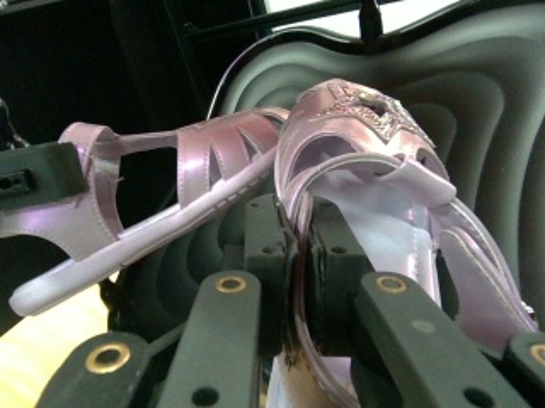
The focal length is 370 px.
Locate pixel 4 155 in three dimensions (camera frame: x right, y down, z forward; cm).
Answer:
(-11.2, -2.0, 14.9)

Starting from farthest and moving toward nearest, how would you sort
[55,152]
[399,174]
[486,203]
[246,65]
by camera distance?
[246,65]
[486,203]
[55,152]
[399,174]

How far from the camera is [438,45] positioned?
0.821 feet

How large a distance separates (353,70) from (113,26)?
3.815ft

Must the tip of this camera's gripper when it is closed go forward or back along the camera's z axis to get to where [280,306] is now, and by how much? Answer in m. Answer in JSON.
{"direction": "back", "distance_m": 0.034}

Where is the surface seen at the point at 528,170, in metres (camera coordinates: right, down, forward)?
(0.125, -0.016, 0.184)

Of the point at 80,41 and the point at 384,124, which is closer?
the point at 384,124

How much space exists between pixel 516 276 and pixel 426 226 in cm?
6.5

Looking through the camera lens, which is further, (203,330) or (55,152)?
(55,152)

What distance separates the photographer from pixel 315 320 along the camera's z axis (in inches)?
3.20

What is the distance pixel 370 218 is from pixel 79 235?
131 millimetres

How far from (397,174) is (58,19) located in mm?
1227

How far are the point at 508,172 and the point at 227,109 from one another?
8.65 inches

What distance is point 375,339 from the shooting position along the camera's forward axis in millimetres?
65

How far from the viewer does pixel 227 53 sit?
1.342 m

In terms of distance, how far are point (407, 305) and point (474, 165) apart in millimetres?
161

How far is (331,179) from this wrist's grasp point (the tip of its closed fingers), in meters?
0.030

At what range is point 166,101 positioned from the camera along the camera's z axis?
1376 millimetres

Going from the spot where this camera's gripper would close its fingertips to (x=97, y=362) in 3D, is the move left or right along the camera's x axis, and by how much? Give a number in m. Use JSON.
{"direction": "left", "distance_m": 0.031}

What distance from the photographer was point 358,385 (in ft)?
0.239

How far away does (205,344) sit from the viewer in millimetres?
56

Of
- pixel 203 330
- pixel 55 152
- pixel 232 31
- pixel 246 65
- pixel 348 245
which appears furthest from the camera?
pixel 232 31

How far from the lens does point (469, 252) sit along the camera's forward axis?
0.391 ft

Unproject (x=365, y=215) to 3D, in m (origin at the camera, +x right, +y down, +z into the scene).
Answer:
(0.034, 0.004, 0.137)

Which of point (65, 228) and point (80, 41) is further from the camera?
point (80, 41)

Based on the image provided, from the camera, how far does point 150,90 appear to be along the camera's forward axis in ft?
4.318

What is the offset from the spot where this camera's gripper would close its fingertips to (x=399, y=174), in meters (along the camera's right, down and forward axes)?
(0.036, -0.016, 0.006)
